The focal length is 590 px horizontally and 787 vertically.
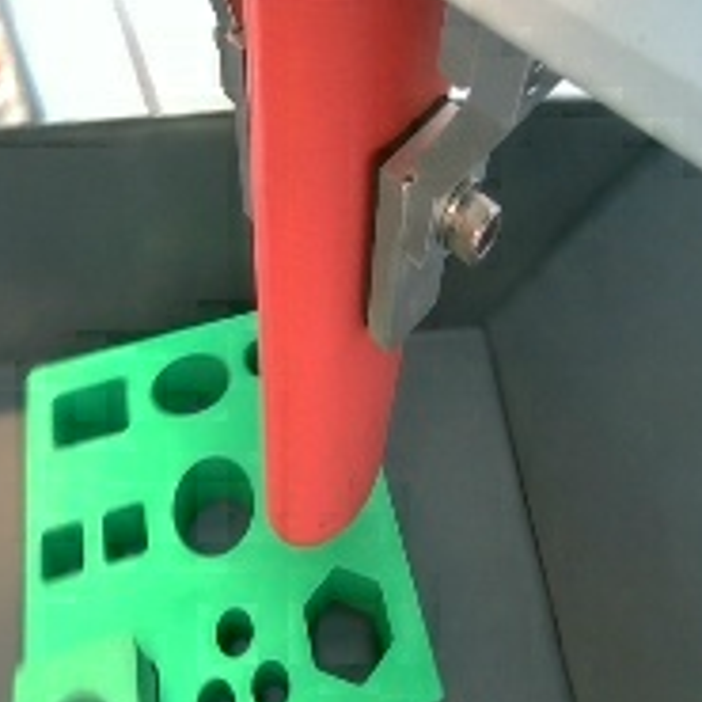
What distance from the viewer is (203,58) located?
481mm

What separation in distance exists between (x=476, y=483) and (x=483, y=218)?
35.1cm

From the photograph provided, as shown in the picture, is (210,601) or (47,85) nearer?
(210,601)

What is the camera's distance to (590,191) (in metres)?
0.455

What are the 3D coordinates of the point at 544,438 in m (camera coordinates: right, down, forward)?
(0.142, 0.048, 0.446)

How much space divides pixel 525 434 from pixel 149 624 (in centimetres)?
28.7

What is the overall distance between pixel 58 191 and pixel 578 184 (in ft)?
1.241

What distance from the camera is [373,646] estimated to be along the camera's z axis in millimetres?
388

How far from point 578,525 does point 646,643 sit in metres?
0.068

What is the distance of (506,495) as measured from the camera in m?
0.450

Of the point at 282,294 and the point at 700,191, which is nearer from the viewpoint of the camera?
the point at 282,294

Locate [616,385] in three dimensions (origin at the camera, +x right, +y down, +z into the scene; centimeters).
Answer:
(18.0, 1.8, 41.5)

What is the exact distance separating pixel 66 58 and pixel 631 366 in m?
0.446

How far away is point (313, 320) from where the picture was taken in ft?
0.495

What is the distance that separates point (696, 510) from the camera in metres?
0.362

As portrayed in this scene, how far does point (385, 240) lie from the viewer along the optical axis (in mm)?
134

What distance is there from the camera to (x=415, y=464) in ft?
1.495

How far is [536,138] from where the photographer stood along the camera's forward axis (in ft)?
1.406

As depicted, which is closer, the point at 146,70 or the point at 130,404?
the point at 130,404

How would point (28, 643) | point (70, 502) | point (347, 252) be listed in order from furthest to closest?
point (70, 502), point (28, 643), point (347, 252)

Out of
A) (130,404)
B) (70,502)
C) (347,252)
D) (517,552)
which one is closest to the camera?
(347,252)

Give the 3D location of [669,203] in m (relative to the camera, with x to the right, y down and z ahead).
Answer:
(0.218, -0.076, 0.420)

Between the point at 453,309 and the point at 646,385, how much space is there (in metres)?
0.154
